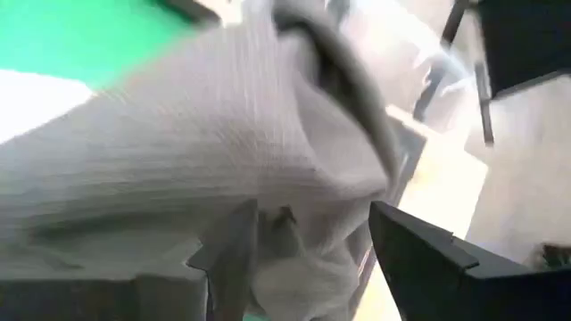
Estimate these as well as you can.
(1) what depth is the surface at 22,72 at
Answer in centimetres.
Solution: approx. 28.3 centimetres
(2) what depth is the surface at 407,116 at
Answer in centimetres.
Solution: approx. 38.2 centimetres
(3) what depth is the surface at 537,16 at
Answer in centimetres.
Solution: approx. 126.3 centimetres
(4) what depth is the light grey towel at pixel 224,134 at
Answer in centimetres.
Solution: approx. 13.3 centimetres
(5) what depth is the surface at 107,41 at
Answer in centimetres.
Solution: approx. 30.6 centimetres
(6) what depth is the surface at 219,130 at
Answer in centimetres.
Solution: approx. 13.3 centimetres
